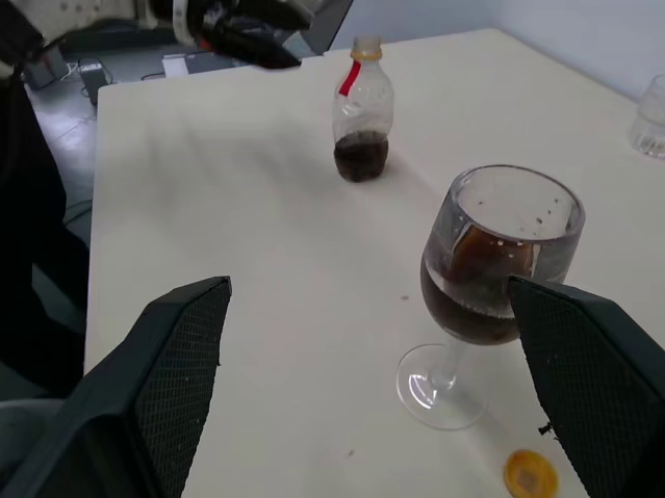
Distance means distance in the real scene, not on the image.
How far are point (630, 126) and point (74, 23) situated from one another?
0.664 meters

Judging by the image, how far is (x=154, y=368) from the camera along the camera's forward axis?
6.3cm

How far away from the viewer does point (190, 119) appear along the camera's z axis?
0.563 meters

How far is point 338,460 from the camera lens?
0.887 feet

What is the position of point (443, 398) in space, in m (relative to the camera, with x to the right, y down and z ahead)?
(0.081, 0.109, 0.301)

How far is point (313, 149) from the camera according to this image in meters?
0.512

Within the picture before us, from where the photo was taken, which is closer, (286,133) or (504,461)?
(504,461)

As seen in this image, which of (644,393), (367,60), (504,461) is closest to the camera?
(644,393)

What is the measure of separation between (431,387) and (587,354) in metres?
0.250

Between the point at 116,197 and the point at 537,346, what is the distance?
18.44 inches

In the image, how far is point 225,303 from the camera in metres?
0.100

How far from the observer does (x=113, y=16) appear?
0.366 m

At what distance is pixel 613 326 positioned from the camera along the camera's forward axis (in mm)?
72

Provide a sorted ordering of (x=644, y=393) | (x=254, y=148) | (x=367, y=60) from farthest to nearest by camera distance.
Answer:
(x=254, y=148) → (x=367, y=60) → (x=644, y=393)

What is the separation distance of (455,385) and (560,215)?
16.8 cm

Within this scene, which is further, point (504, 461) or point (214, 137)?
point (214, 137)

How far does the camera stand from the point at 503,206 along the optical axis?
20.1cm

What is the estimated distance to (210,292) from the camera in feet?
0.293

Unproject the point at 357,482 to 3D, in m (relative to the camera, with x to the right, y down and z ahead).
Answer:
(0.016, 0.149, 0.261)

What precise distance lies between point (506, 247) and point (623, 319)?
9.8cm

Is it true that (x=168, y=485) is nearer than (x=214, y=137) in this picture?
Yes

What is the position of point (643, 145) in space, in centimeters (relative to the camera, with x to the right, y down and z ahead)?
(38.9, -13.0, 51.8)
